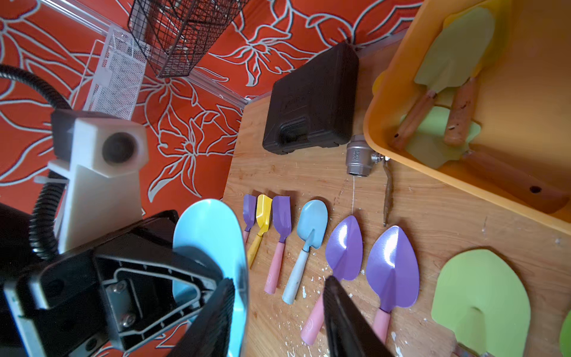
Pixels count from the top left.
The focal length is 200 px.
Input: Compute the offset of the purple shovel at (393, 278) from the fingertips (where they meet when closed) in the camera frame, x right, y down, z forward, in millimetres.
Output: (163, 89, 191)
